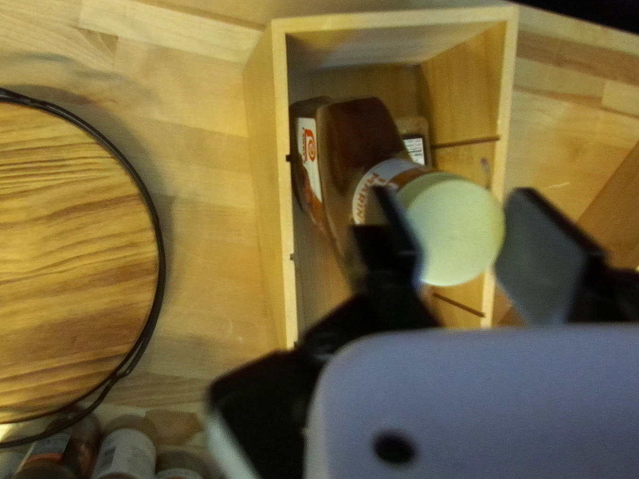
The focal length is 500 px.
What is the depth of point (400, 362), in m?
0.075
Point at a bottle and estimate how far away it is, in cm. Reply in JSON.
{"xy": [127, 455], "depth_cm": 34.1}
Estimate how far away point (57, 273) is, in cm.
35.5
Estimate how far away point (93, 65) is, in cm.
37.5
